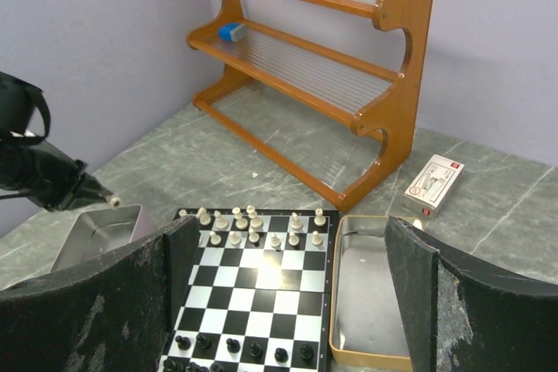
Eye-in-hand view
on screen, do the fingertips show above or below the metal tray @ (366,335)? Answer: above
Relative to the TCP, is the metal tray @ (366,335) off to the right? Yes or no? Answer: yes
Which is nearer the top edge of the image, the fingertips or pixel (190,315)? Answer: the fingertips
